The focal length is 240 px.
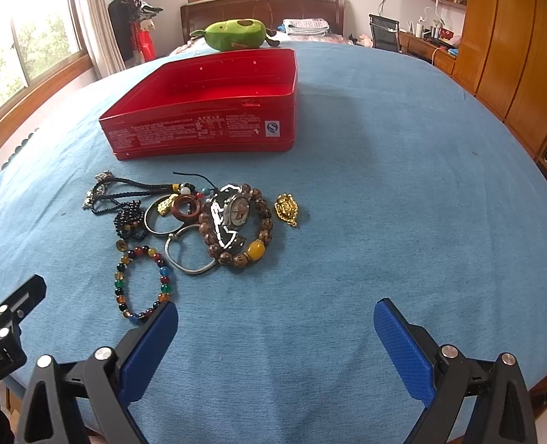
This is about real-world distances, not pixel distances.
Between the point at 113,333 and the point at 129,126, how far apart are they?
22.7 centimetres

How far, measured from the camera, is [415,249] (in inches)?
7.43

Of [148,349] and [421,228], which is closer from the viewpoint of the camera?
[148,349]

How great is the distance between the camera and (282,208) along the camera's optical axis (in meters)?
0.213

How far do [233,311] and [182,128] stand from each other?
0.657 ft

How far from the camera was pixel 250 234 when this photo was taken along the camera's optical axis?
0.204 metres

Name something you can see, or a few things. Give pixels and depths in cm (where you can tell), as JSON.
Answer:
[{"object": "silver bangle", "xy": [189, 267]}, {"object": "watch", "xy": [236, 209], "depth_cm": 19.6}, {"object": "gold pendant", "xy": [286, 209], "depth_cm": 21.0}, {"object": "green avocado plush", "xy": [234, 33], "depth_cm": 53.6}, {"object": "brown bead bracelet", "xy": [264, 235]}, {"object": "multicoloured bead bracelet", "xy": [121, 279]}]

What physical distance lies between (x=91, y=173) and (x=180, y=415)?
319mm

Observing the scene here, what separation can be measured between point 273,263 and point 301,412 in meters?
0.113

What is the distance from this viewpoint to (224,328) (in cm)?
15.7

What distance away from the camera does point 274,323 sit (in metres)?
0.159

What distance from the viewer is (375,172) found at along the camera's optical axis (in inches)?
9.64

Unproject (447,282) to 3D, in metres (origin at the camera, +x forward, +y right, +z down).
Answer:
(0.167, 0.151, 0.051)

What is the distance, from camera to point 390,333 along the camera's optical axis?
0.087m

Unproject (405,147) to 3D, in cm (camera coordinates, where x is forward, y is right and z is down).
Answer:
(27.5, 17.2, -9.9)

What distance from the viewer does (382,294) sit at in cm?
16.7

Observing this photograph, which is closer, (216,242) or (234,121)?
(216,242)

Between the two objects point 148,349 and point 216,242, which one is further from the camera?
point 216,242
